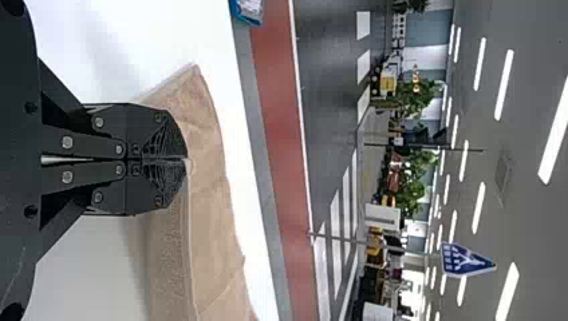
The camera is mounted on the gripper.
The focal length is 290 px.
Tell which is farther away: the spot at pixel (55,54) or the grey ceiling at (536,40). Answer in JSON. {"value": "grey ceiling at (536,40)"}
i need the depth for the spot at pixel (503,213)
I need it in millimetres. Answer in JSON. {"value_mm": 4851}
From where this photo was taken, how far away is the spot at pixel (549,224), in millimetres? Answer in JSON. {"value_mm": 3331}
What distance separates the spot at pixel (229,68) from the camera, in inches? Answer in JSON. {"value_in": 21.0}
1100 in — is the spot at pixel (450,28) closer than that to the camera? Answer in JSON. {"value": true}
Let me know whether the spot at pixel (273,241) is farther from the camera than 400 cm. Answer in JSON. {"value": false}
